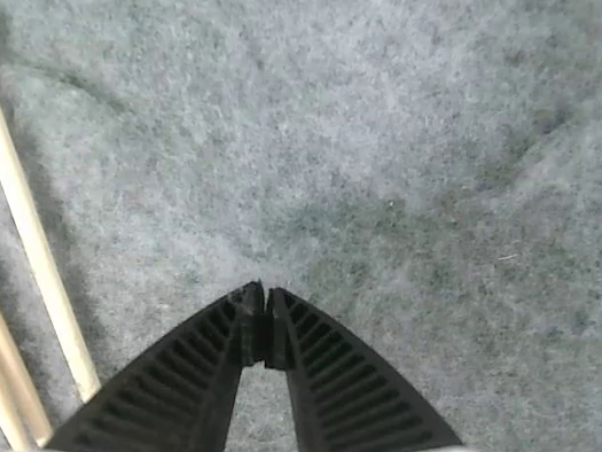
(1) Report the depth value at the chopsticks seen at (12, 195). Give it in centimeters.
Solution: roughly 13.4 cm
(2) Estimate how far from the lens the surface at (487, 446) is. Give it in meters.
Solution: roughly 0.157 m
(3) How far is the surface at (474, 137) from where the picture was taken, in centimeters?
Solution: roughly 14.4 cm
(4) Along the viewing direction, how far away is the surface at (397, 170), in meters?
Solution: roughly 0.144 m
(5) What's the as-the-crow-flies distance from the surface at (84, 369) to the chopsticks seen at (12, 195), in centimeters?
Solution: roughly 5.0 cm
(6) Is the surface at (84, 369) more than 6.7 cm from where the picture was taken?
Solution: yes
